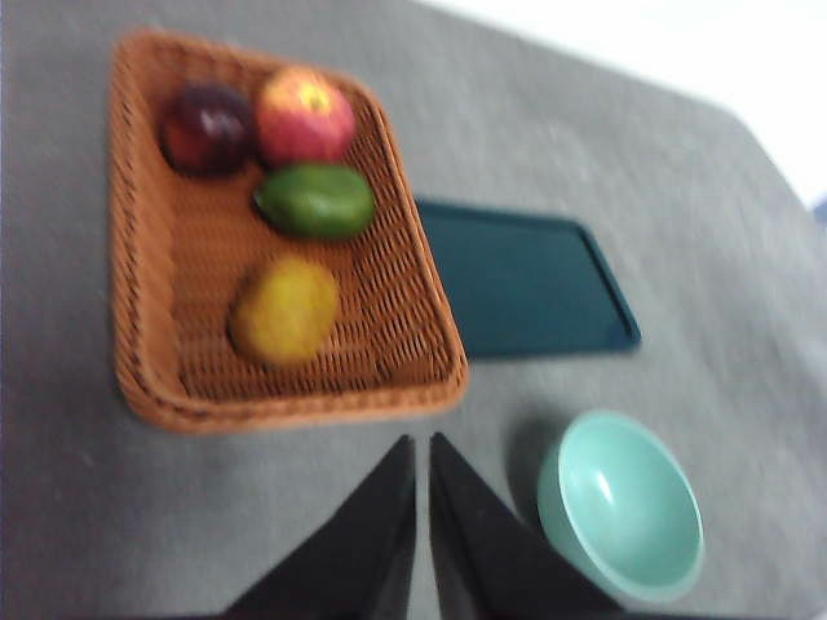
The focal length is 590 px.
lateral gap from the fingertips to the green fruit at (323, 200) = 6.8 cm to the left.
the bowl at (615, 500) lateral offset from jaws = 14.2 cm to the right.
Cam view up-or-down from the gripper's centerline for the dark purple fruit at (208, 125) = Up.
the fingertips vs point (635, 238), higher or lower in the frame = Lower.
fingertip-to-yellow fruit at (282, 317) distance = 23.0 cm.
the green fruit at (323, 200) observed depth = 39.6 cm.
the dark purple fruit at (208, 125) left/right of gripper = Left.
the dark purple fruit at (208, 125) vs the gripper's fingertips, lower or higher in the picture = Higher.
